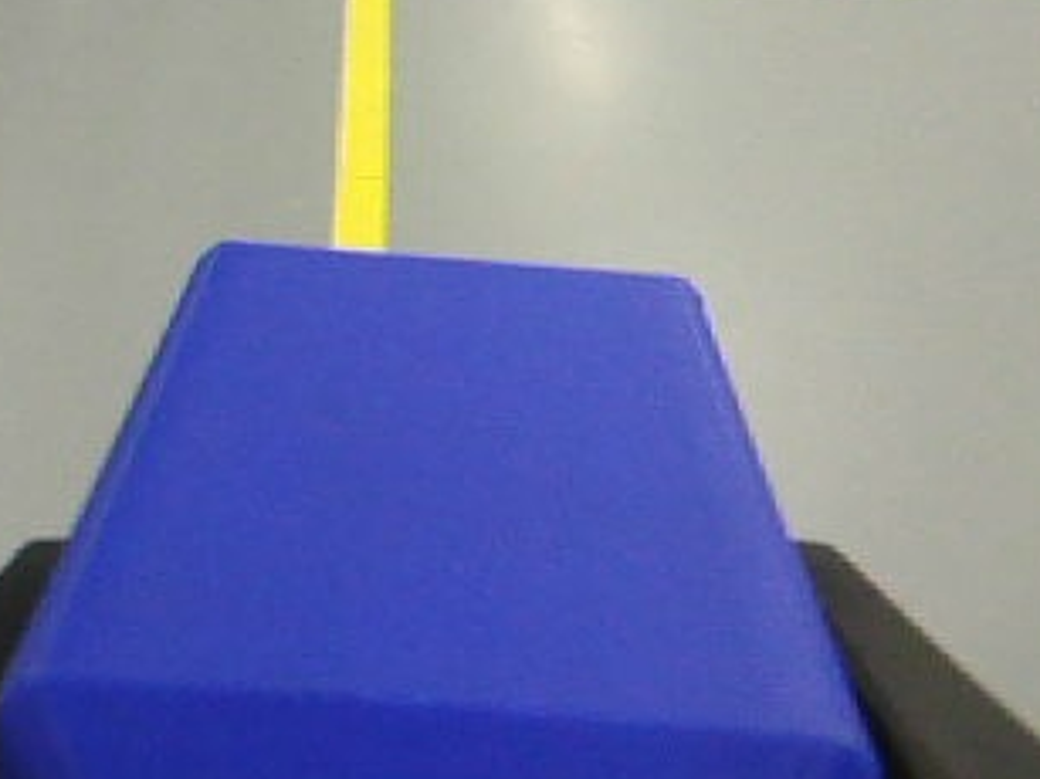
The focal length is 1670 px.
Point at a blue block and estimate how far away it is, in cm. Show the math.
Pixel: (431, 750)
Edge pixels: (8, 679), (845, 679)
Apparent size = 845 - 8 = 837 px
Physical size: about 4.6 cm
Distance from the camera = focal length * physical size / apparent size = 1670 * 4.6 / 837 = 9.2 cm
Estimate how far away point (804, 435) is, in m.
1.598
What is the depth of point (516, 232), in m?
1.813
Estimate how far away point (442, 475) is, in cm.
11.1
